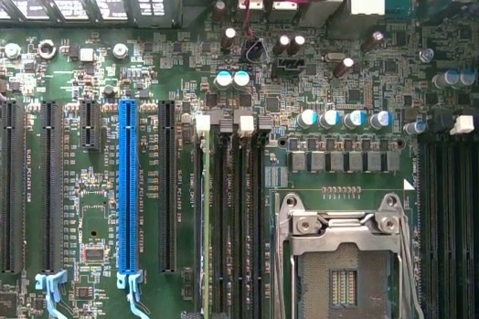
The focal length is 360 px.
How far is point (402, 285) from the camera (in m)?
0.198
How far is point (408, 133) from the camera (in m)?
0.203
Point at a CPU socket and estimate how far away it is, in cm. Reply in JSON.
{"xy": [347, 281], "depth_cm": 19.7}
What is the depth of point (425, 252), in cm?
20.0
